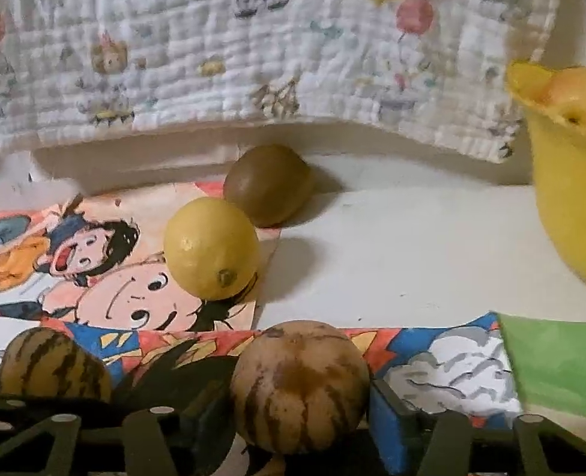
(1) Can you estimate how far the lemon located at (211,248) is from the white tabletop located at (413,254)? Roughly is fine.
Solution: about 12 centimetres
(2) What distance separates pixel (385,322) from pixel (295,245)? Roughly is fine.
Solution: about 9 centimetres
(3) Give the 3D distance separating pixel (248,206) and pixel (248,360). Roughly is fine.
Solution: about 18 centimetres
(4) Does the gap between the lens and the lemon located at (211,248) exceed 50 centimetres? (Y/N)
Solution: N
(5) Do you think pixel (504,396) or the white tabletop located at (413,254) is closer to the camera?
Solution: pixel (504,396)
